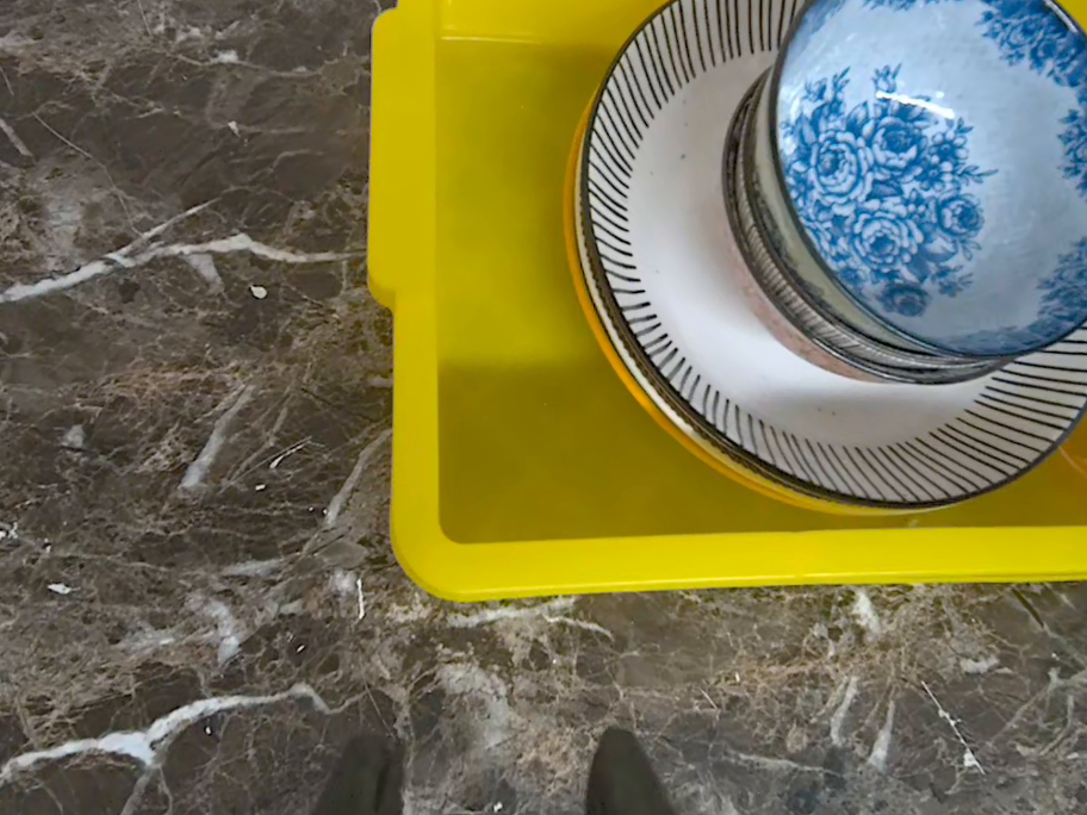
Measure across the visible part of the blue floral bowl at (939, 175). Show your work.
Physical size ≈ 12.3 cm
Edge pixels: (834, 349), (1050, 1)
Size in the image = √((1050 - 834)² + (349 - 1)²) = 410 px
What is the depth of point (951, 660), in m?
0.307
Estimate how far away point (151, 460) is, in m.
0.297
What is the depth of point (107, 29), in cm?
35.3
